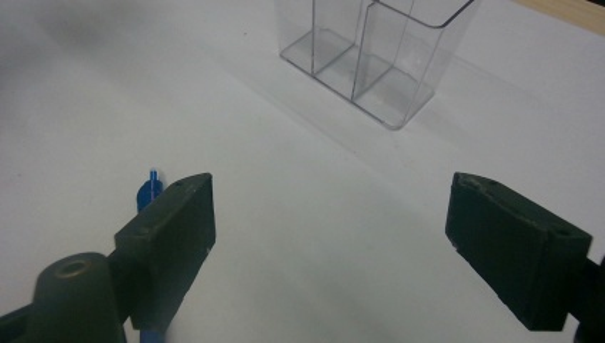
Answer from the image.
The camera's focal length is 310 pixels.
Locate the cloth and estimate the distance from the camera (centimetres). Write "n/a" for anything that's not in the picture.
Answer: n/a
distance from camera to the pen? Write "n/a" for anything that's not in the picture.
Answer: The pen sits about 19.8 cm away.
Can the camera see the organizer right now? Write 1 for yes and 0 for no.
Answer: 1
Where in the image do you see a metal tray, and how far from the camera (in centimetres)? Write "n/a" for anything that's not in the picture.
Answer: n/a
